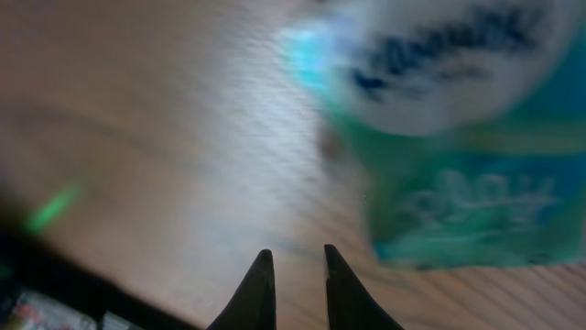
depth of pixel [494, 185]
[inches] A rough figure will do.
4 in

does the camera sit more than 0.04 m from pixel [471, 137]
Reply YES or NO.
YES

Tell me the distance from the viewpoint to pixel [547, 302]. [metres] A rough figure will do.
0.12 m

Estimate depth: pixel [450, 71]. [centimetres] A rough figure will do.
8 cm

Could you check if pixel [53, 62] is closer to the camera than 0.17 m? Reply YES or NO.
YES

